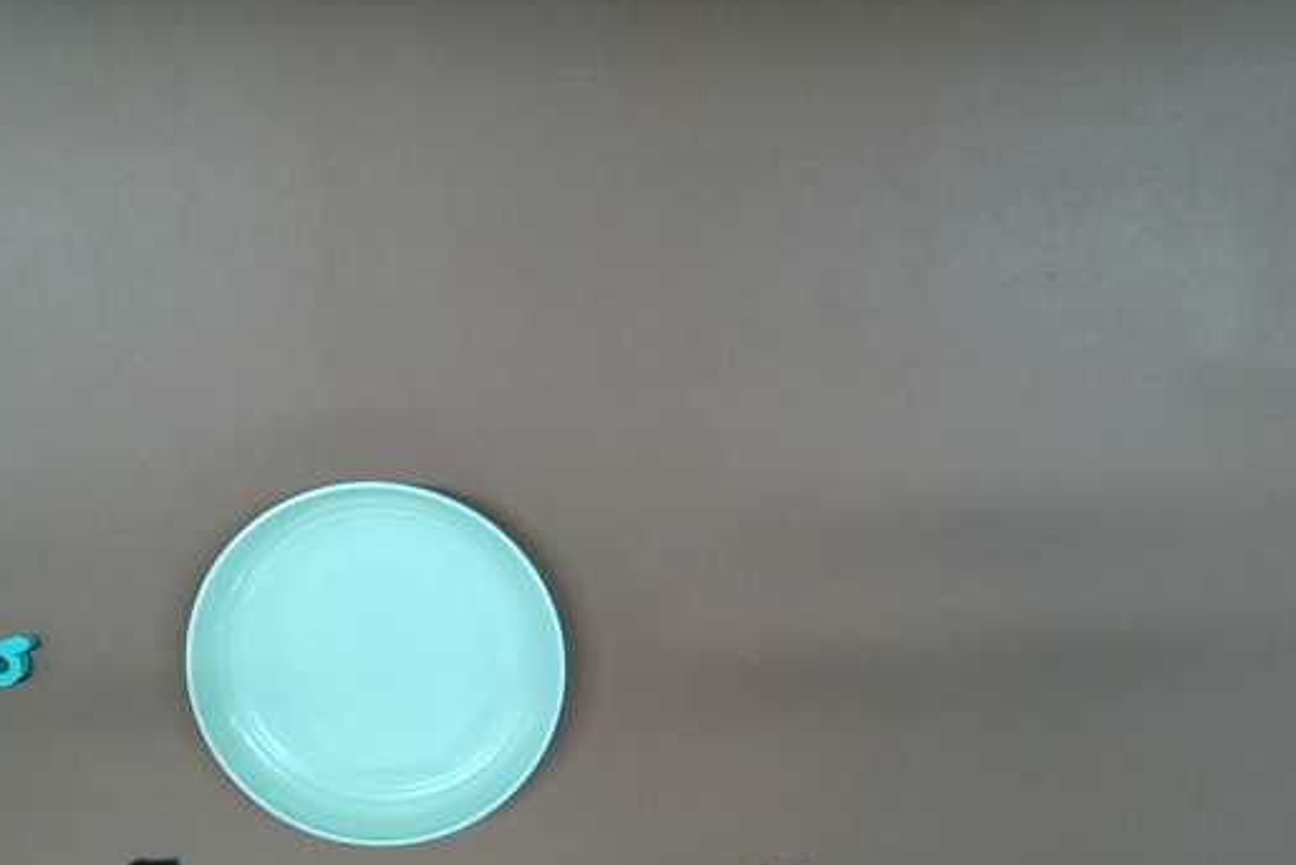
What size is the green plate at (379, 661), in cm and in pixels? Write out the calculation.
Physical size ≈ 19.9 cm
Edges: (185, 664), (566, 664)
Apparent size = 566 − 185 = 381 px
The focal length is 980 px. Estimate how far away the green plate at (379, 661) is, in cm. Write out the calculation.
Depth = focal length × physical size ÷ apparent size = 980 × 19.9 ÷ 381 = 51.2 cm
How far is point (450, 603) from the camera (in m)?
0.524
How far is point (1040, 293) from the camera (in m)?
0.500
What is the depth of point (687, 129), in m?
0.486
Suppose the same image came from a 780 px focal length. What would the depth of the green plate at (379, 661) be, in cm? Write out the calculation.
Depth = focal length × physical size ÷ apparent size = 780 × 19.9 ÷ 381 = 40.7 cm
